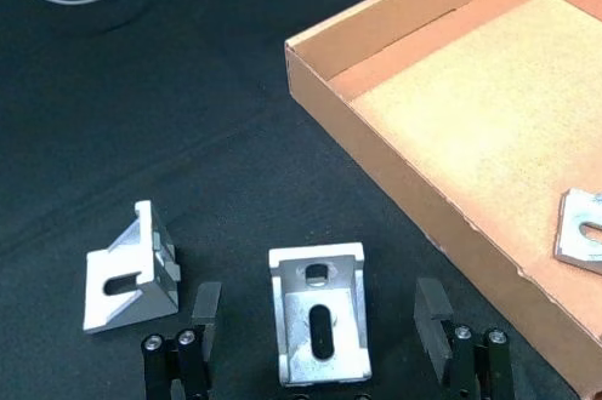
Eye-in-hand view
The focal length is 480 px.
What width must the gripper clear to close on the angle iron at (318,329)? about 0.034 m
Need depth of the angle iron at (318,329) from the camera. about 0.192 m
